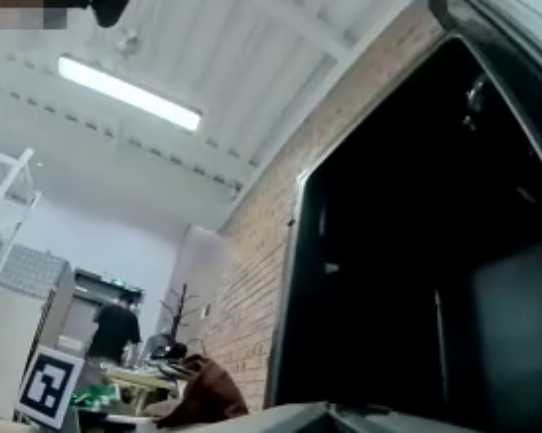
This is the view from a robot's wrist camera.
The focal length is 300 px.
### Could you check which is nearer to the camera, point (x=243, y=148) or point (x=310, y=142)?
Point (x=310, y=142).

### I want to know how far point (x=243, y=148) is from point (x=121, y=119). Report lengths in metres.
1.18 meters.

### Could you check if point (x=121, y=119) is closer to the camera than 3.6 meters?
Yes.

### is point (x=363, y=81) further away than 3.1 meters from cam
No.

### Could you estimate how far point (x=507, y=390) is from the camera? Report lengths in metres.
0.30 meters.

